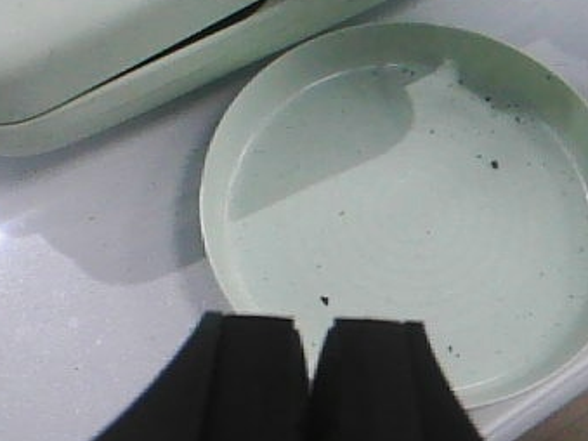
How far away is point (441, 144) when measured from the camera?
0.39m

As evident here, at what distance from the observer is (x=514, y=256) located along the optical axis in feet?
1.20

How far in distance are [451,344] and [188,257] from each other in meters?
0.12

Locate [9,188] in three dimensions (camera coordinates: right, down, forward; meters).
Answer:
(-0.128, -0.015, 0.386)

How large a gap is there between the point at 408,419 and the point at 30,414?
284 millimetres

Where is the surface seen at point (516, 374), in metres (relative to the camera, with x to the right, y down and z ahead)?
(0.089, 0.061, 0.343)

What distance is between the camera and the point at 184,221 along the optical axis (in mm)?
379

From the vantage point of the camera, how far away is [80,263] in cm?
37.1

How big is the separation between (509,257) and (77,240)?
0.19 metres

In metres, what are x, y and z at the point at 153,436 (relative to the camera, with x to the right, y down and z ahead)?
(-0.014, 0.021, 0.085)

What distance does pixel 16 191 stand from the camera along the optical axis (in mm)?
386

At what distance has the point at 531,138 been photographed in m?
0.39

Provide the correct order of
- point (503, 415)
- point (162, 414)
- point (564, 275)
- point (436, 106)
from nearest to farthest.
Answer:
point (162, 414) → point (503, 415) → point (564, 275) → point (436, 106)

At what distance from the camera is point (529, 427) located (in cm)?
34.1

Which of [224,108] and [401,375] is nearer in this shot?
[401,375]

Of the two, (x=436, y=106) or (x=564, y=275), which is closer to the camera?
(x=564, y=275)

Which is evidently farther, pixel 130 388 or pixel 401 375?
pixel 130 388

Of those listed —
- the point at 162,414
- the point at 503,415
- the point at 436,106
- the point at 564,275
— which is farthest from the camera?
the point at 436,106

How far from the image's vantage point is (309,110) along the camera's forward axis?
39.7 cm

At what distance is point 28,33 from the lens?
1.009 feet

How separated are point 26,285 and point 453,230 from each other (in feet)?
0.61

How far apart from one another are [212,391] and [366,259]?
0.27 meters
